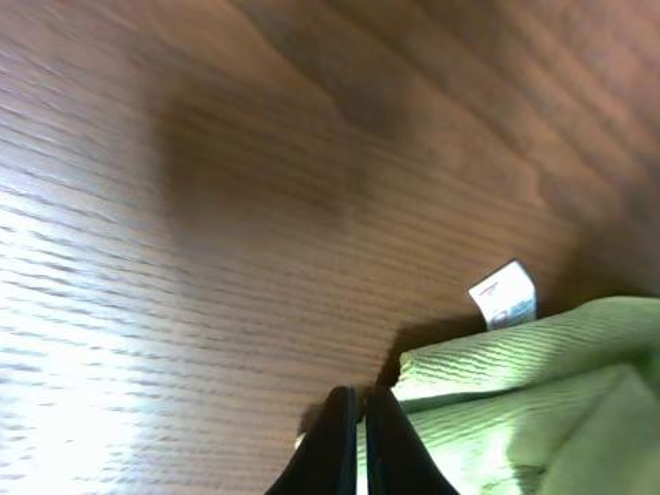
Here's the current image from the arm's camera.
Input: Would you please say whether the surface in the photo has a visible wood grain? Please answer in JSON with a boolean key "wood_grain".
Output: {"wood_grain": true}
Input: Could you estimate how far pixel (x=154, y=105) is from the camera in centimetres? Use a full sentence.
Output: From where the picture was taken, pixel (x=154, y=105) is about 10.8 centimetres away.
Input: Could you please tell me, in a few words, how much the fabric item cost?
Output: Sorry, the photo can't show its price.
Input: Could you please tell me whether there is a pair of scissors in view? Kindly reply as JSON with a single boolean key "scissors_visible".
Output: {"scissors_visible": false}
